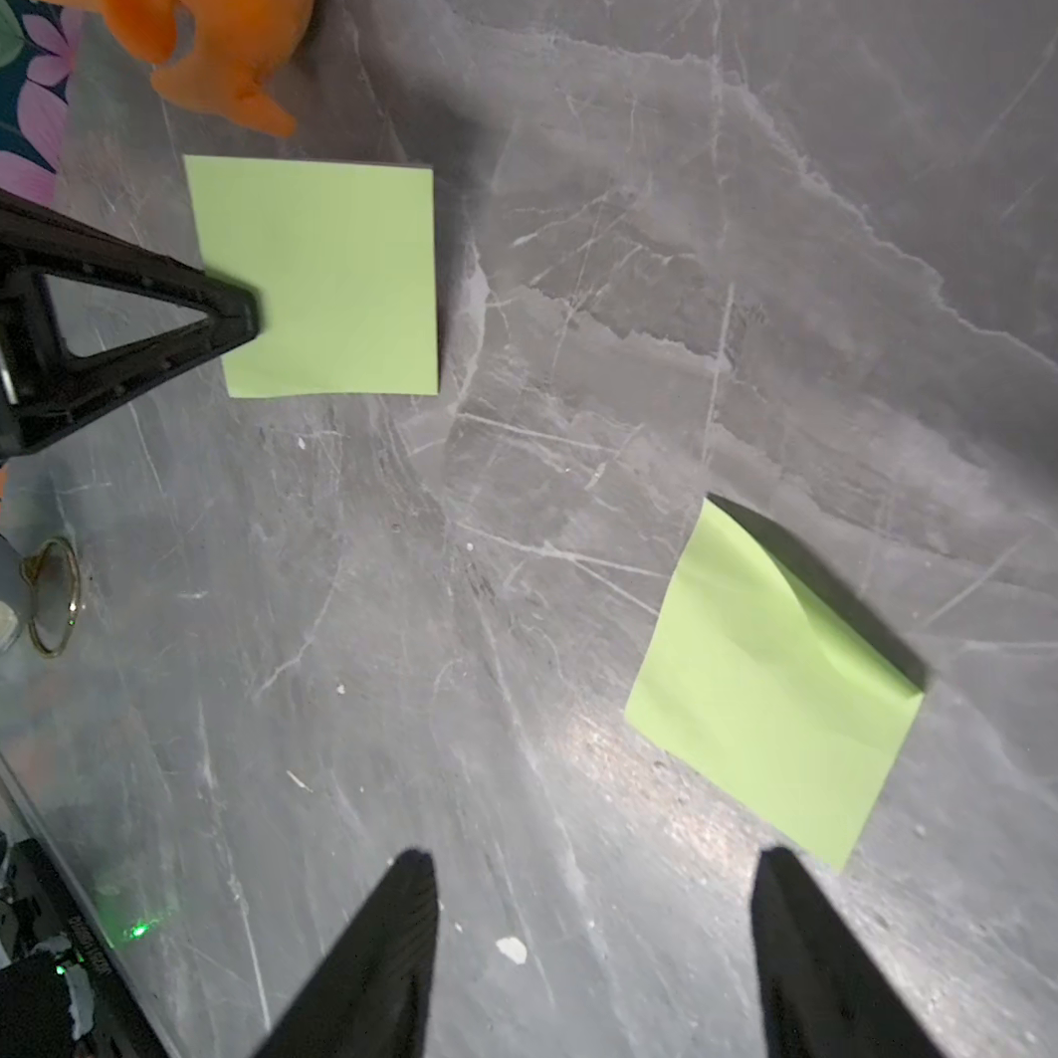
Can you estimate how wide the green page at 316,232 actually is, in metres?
0.070 metres
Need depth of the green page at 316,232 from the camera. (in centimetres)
22.4 centimetres
